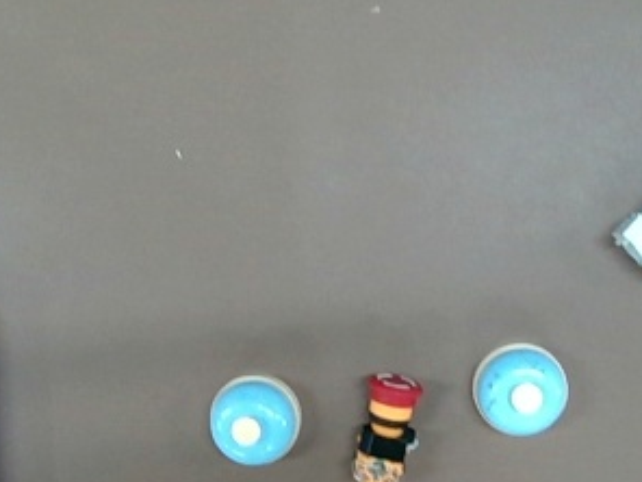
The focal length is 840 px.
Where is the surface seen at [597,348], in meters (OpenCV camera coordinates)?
(0.191, 0.074, 0.569)

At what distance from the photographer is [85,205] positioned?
0.611m

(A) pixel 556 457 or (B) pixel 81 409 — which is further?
(B) pixel 81 409

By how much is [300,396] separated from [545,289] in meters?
0.188

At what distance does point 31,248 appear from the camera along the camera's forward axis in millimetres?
617

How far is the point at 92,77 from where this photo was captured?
0.609 metres

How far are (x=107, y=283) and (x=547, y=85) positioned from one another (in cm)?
33.6

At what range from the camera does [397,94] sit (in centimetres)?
58.3

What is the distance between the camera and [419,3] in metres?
0.580

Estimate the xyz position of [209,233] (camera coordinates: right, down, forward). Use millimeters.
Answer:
(-78, -4, 601)

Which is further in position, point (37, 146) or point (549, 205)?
point (37, 146)

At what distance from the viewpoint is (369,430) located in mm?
566

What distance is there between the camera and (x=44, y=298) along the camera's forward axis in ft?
2.022

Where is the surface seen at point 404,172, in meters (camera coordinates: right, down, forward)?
(0.058, -0.046, 0.584)

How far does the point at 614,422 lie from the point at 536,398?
0.077 m

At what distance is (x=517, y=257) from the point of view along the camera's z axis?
0.575m

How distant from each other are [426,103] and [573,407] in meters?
0.233

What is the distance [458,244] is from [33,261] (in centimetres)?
30.5

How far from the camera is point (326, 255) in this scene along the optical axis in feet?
1.939

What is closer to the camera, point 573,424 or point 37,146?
point 573,424

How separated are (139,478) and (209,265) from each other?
0.166 m
